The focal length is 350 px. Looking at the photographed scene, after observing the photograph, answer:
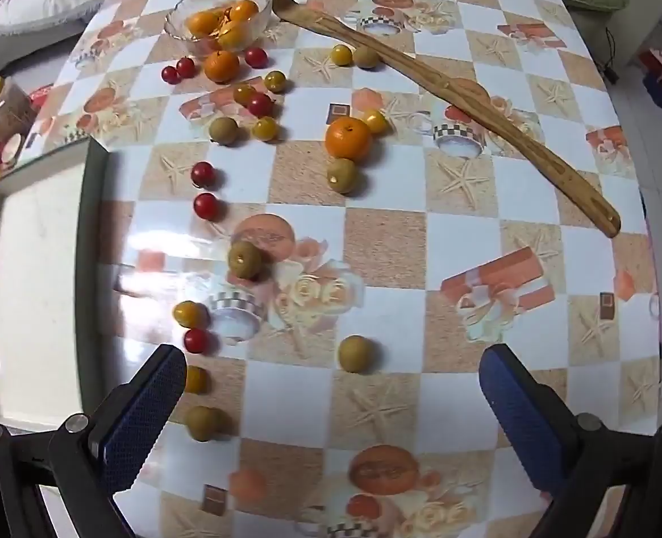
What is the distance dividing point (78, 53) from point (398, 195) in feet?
1.773

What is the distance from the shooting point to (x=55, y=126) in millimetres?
328

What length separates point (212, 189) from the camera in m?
0.291

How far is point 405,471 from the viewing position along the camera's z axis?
0.755 feet

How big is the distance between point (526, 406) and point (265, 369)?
208 millimetres

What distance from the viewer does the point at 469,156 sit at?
28.8 cm

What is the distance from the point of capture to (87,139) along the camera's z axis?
0.281m

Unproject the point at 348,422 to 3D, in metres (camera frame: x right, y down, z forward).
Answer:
(0.013, 0.114, 0.243)

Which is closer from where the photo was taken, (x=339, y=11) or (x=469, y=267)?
(x=469, y=267)

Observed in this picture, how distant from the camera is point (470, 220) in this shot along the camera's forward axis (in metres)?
0.274

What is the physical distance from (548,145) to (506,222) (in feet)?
0.357

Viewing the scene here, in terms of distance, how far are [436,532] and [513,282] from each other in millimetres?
214

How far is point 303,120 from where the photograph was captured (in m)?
0.303

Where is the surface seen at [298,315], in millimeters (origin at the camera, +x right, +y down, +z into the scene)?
(-25, 35, 264)

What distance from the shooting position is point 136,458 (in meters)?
0.075

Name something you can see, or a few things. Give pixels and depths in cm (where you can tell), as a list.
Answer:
- long wooden back scratcher [453,99]: 29.4 cm
- glass bowl [218,13]
- checkered table [454,405]: 24.1 cm

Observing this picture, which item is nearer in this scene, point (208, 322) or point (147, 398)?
point (147, 398)

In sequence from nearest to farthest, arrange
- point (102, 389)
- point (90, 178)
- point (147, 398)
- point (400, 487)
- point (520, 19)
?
point (147, 398)
point (400, 487)
point (102, 389)
point (90, 178)
point (520, 19)
